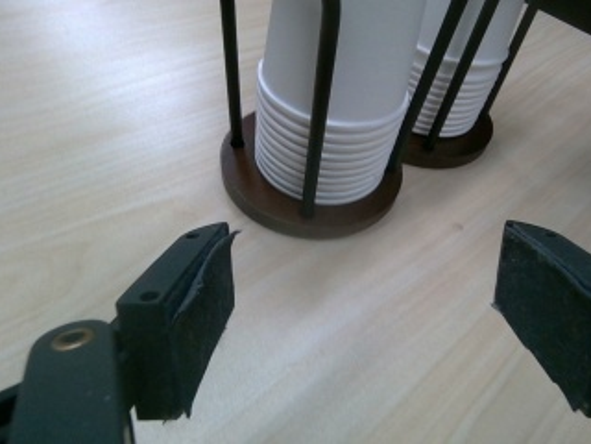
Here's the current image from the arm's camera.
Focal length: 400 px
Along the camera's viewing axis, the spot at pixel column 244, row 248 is 20.5 centimetres out.
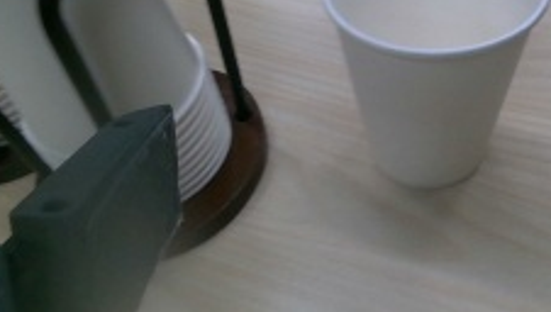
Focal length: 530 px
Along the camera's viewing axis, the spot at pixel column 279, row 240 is 22.5 centimetres out.
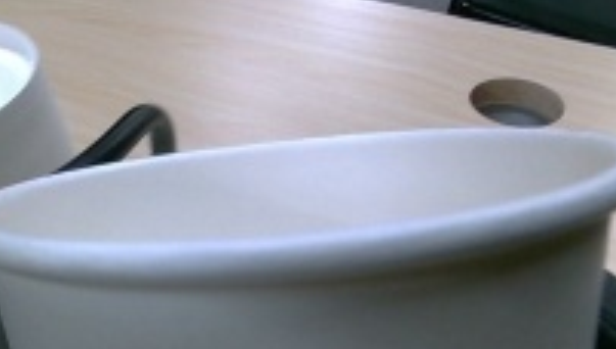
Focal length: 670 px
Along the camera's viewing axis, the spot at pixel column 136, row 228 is 9.7 centimetres out.
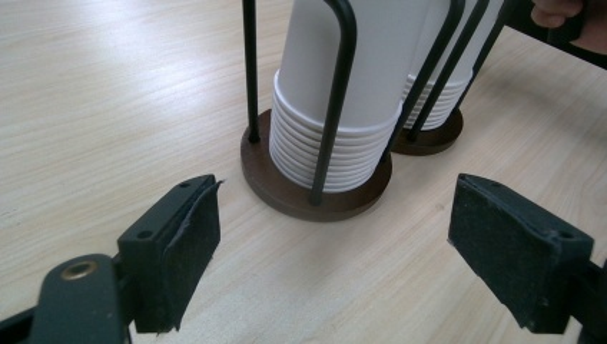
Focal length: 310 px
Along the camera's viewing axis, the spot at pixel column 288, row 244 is 18.2 centimetres out.
